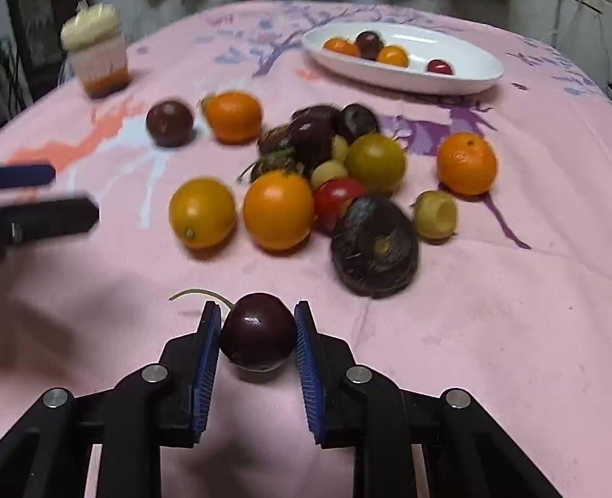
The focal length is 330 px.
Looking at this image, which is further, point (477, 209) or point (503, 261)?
point (477, 209)

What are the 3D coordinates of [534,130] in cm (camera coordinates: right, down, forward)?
(23.7, -11.1, 26.3)

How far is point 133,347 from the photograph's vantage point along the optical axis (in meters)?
0.135

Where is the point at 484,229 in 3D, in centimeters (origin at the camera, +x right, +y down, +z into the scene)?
(10.9, -1.0, 18.1)

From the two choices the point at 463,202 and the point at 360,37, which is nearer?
the point at 463,202

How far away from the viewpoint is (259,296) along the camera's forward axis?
0.116m

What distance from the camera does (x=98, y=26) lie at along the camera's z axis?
27.6 cm

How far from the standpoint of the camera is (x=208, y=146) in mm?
247

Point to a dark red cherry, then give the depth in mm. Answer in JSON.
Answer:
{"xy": [259, 330], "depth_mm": 107}

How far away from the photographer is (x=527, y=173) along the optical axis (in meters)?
0.218

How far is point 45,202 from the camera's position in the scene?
9.8 cm

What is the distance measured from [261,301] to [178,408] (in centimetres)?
5.3

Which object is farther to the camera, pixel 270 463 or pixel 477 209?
pixel 477 209

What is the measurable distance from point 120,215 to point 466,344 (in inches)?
8.41

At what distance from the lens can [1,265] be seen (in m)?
0.159

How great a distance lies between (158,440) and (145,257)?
13.2cm

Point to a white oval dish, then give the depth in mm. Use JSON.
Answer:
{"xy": [472, 67], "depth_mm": 347}

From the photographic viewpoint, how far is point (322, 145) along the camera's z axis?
0.188 m
